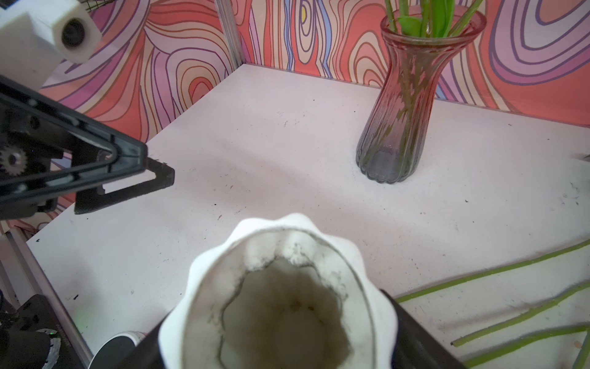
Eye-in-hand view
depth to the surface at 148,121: 0.59 m
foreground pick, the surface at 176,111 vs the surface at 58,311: the surface at 58,311
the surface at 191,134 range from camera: 0.53 m
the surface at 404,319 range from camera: 0.07 m
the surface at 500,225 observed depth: 0.30 m
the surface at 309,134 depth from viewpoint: 0.47 m
